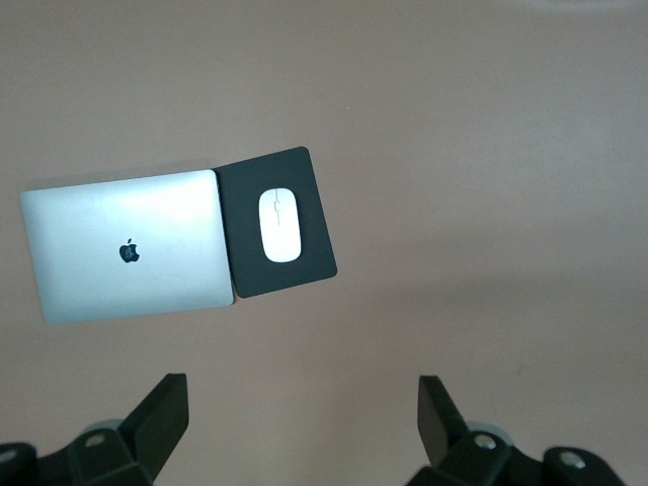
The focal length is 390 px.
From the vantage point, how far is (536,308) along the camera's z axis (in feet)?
2.087

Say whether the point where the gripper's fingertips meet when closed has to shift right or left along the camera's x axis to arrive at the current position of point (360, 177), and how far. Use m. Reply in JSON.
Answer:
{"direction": "right", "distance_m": 0.063}

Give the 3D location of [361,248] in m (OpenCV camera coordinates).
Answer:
(0.055, 0.002, 0.621)

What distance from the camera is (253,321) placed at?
2.066 ft

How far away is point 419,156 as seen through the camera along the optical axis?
23.94 inches

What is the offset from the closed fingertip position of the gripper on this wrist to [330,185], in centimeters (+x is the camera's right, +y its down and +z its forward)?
(1.6, -15.8, 44.6)

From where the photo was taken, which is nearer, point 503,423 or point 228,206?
point 228,206

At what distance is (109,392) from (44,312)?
0.164 metres

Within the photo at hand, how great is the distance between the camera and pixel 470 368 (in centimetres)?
64.5

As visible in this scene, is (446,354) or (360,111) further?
(446,354)

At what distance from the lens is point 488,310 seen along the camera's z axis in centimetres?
63.5

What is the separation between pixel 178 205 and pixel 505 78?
1.761 feet

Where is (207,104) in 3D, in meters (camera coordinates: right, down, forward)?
(-0.183, -0.217, 0.594)

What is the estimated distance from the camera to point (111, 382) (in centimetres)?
63.6

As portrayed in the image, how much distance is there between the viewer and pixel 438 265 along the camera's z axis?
62.6cm

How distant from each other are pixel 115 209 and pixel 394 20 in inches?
20.04

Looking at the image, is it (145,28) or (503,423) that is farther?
(503,423)

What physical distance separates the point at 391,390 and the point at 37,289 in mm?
591

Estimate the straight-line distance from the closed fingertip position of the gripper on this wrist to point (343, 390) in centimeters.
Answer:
51.2

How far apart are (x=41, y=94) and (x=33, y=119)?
0.130 feet

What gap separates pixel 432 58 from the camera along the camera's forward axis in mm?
594

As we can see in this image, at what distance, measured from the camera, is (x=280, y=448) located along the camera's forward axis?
2.143 ft

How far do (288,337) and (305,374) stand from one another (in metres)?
0.068

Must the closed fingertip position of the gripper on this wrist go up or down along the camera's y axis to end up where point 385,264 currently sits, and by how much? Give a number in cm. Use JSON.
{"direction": "up", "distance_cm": 3.5}

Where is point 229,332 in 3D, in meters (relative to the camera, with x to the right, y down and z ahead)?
(-0.158, 0.137, 0.631)
